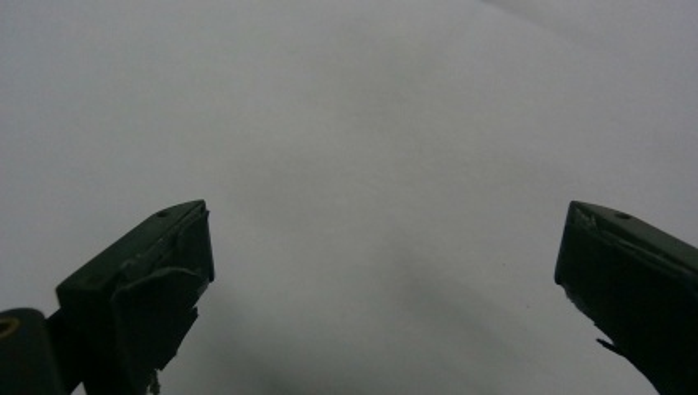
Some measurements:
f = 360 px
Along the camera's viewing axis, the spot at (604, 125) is 169 millimeters out.
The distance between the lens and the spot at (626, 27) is 185 millimeters.
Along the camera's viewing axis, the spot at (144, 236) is 72 millimeters out.
